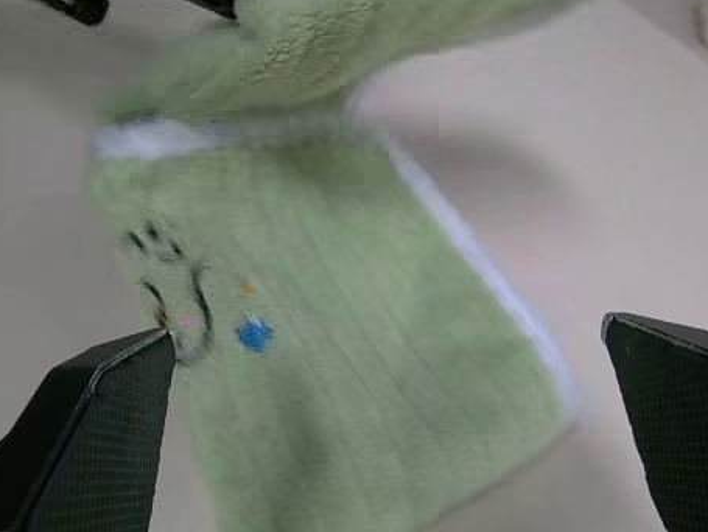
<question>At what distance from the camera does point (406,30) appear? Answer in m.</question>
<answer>Approximately 0.161 m.</answer>
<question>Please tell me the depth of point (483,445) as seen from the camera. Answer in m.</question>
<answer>Maybe 0.191 m.</answer>
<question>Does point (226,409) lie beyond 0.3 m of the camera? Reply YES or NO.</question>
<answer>NO</answer>
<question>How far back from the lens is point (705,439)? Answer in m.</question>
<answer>Roughly 0.076 m from the viewpoint.</answer>
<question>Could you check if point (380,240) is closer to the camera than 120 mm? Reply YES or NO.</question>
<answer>NO</answer>
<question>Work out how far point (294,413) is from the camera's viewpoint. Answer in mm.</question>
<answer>Its depth is about 185 mm.</answer>
